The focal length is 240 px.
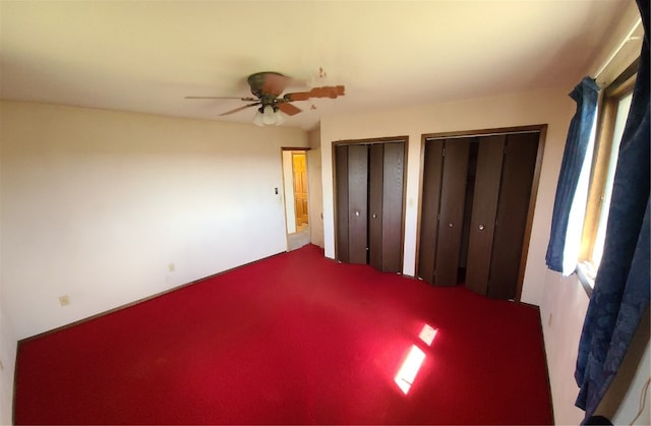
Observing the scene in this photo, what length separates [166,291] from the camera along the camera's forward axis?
123 inches

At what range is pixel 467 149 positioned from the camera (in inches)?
107

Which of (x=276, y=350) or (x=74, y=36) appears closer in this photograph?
(x=74, y=36)

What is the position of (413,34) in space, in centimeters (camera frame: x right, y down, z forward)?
(45, -92, 126)

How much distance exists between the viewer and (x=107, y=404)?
1689 millimetres

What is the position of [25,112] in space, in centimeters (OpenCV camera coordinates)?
(-263, -88, 214)

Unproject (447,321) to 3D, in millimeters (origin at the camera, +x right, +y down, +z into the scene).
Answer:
(1206, 1079, 2426)

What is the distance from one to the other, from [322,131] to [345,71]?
6.23 feet

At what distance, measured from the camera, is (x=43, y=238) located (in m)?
2.32

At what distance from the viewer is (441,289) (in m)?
3.04

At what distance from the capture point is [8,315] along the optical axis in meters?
2.19

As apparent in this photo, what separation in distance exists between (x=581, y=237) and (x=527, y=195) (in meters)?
1.06

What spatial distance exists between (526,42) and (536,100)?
126cm

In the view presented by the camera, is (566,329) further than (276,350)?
No

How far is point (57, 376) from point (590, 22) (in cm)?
408

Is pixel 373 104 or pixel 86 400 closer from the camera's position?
pixel 86 400

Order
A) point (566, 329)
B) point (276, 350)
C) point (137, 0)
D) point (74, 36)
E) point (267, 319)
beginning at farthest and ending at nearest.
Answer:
point (267, 319) → point (276, 350) → point (566, 329) → point (74, 36) → point (137, 0)

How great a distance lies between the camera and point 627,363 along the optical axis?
785mm

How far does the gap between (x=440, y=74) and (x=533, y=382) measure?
233 cm

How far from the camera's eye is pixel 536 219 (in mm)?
2459

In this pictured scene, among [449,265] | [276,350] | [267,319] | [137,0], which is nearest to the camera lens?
[137,0]

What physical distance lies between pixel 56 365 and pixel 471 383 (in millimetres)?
3279

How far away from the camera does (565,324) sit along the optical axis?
159cm
